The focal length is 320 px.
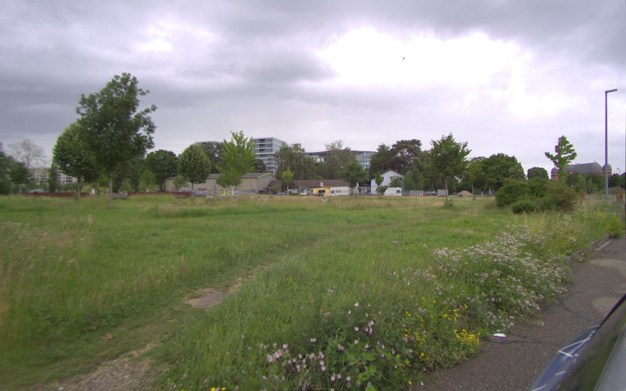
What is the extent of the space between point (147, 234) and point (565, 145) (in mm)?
28900

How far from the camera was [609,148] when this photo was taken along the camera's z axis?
868 inches

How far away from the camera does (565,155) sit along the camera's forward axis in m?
24.4

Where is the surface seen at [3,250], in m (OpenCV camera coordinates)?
(-4.67, 0.86, 4.95)

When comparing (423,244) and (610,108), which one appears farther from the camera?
(610,108)

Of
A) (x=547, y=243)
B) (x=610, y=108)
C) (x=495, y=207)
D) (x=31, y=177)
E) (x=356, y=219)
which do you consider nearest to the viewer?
(x=547, y=243)

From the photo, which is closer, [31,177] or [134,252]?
[134,252]

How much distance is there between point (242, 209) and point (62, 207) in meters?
14.6

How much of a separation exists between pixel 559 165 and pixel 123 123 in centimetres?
3176

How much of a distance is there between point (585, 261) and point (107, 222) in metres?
16.7

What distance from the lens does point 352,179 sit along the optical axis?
5018cm

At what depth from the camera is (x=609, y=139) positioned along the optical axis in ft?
72.5

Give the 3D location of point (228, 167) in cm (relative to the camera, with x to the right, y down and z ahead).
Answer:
(-812, -240, 3288)

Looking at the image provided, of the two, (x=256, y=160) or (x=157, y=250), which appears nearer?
(x=157, y=250)

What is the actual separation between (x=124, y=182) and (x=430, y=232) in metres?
80.8

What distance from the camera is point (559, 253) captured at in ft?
20.7

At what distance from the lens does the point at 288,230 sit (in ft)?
34.1

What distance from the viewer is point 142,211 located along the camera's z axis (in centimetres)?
1975

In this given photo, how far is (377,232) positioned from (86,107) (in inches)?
818

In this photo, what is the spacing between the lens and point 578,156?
24.4 meters

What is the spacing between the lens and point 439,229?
1021cm

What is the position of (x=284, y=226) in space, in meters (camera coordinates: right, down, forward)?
(-0.85, 1.17, 11.18)

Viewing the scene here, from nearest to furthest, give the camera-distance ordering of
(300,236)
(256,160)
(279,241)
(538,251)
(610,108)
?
(538,251), (279,241), (300,236), (610,108), (256,160)
